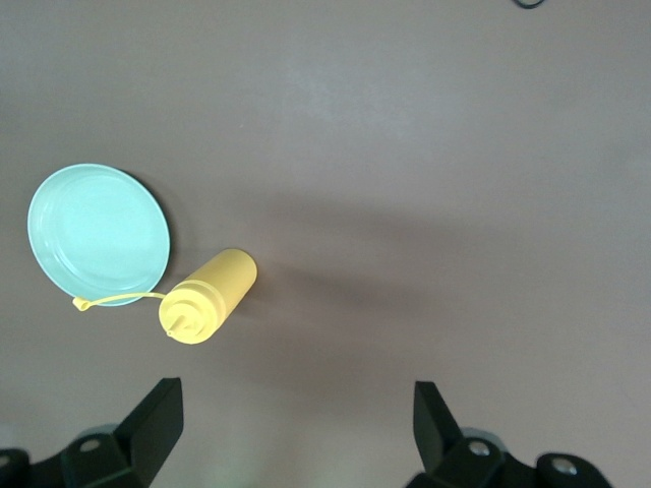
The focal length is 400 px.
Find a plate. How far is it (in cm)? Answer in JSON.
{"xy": [98, 231], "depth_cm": 55.1}
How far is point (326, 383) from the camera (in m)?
0.593
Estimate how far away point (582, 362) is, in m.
0.559
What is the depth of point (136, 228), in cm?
54.6
